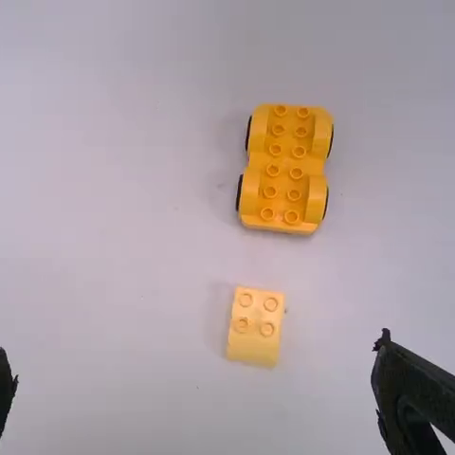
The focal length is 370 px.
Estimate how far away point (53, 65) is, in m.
0.34
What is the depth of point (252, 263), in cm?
26.3
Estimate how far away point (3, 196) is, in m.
0.30
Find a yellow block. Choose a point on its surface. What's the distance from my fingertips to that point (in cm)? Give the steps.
Where the fingertips would meet: pixel (192, 365), depth ~ 9.5 cm
Yellow block: pixel (254, 332), depth ~ 23.1 cm
Ahead = object depth - fingertip depth = 23.1 - 9.5 = 13.6 cm
Right of the fingertips ~ 4.0 cm
Down from the fingertips ~ 2.9 cm
Total distance = sqrt(ahead**2 + right**2 + down**2) = sqrt(13.6**2 + 4.0**2 + 2.9**2) = 14.5 cm
